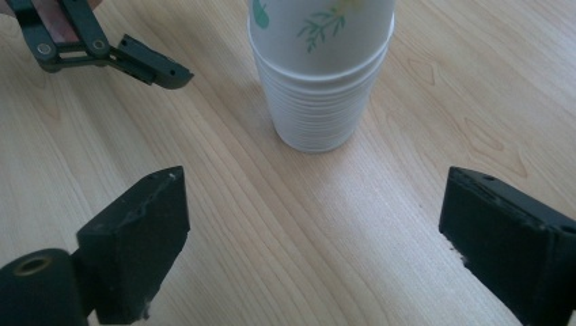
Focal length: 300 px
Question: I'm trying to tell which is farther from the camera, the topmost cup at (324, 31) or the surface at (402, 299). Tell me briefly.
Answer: Probably the surface at (402, 299).

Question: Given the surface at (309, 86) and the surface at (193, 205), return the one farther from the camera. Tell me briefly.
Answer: The surface at (193, 205) is the farther one.

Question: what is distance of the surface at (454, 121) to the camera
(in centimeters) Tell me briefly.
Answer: Looks like 23.8 cm.

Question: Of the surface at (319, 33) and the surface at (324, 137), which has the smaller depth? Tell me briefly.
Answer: It's the surface at (319, 33).

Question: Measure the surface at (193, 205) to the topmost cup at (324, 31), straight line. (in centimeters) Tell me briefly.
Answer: Straight line: 17.3 cm.

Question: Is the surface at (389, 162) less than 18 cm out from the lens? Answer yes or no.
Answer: no

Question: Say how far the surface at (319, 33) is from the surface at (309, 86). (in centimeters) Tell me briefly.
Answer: Straight line: 3.2 cm.

